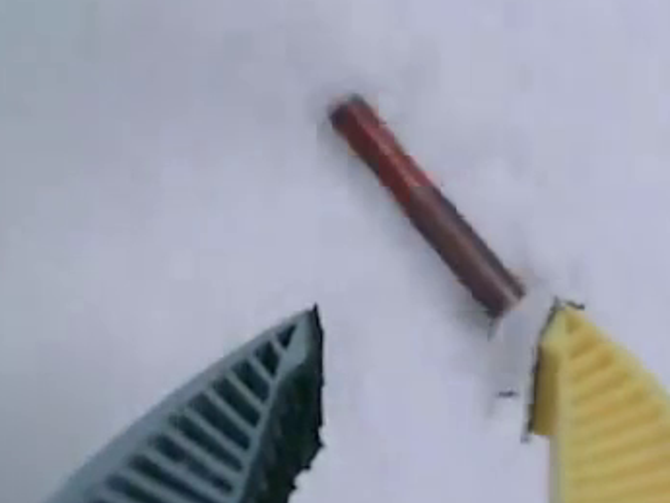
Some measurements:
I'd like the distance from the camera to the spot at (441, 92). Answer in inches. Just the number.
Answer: 7.6
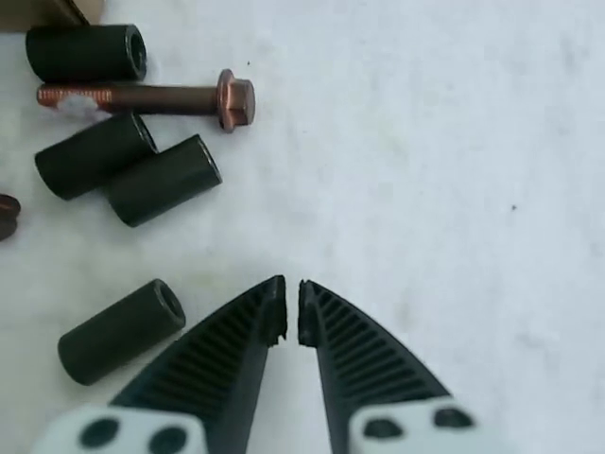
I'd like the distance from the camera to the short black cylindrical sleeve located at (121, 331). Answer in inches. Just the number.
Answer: 5.2
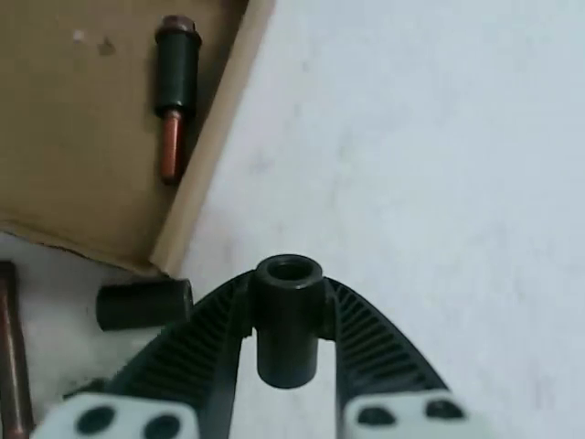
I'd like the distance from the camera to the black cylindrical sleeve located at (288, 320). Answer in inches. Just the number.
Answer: 4.6
